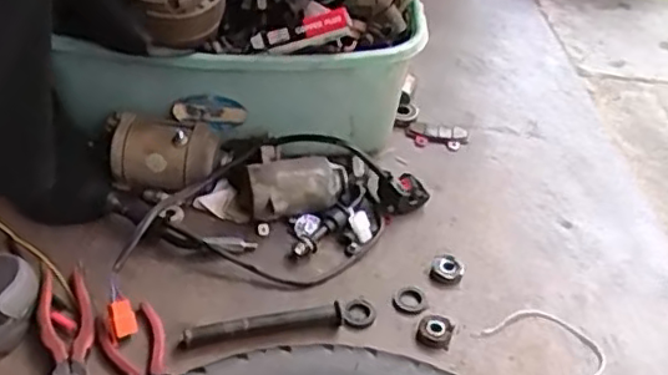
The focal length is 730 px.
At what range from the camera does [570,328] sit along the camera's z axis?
2.304ft

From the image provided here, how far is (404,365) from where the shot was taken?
21.22 inches

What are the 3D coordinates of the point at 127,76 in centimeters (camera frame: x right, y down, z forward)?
(-21.1, -11.3, 74.6)

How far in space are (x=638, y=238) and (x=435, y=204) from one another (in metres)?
0.221

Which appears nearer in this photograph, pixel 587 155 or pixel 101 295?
pixel 101 295

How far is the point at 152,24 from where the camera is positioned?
0.703 meters

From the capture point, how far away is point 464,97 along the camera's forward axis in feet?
3.346

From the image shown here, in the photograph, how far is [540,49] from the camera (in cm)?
107.1

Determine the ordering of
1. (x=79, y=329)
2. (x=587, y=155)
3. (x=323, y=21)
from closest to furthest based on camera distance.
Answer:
(x=79, y=329) → (x=323, y=21) → (x=587, y=155)

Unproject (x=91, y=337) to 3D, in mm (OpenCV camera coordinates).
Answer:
(-217, 134, 650)

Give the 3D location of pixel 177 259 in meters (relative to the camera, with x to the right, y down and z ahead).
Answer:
(-0.159, 0.073, 0.738)

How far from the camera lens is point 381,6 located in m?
0.782

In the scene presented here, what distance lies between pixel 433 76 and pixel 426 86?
0.017 meters

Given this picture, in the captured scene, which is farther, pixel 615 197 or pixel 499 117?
pixel 499 117

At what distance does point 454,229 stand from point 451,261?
2.25 inches

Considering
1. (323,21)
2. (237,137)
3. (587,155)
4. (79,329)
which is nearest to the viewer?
(79,329)

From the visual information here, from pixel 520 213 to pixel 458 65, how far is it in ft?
0.978

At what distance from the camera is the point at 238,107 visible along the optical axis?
78.7 cm

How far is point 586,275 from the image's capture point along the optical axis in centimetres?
75.2

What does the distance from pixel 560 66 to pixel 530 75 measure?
50mm

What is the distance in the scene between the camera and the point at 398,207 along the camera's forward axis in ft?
2.627

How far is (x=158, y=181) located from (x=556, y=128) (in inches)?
19.97
